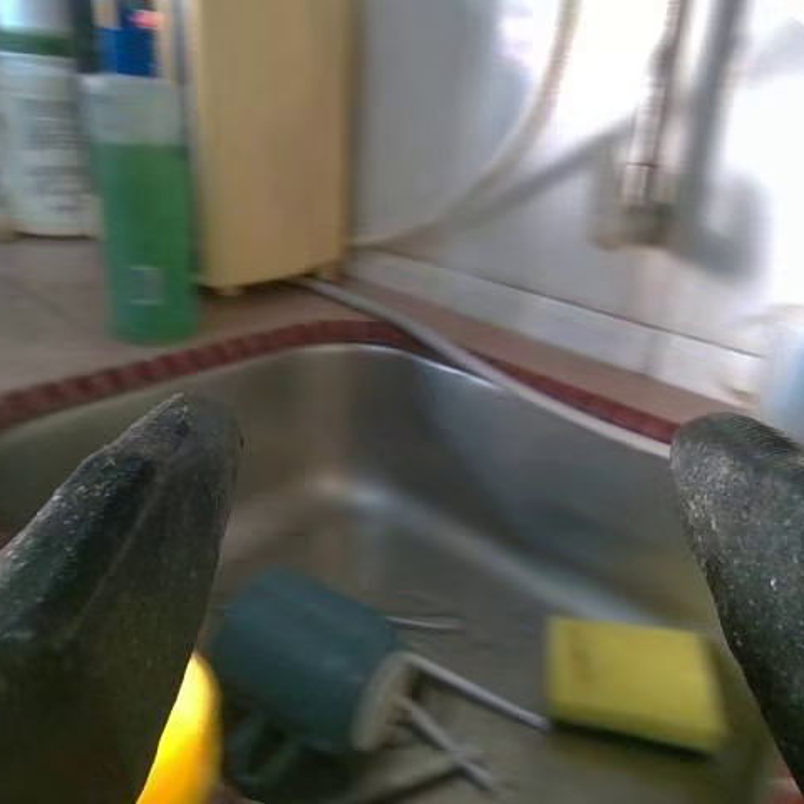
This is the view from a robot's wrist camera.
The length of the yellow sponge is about 9.9 centimeters.
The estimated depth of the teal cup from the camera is 34.9 centimeters.
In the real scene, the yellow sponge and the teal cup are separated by 19.7 centimeters, point to point.
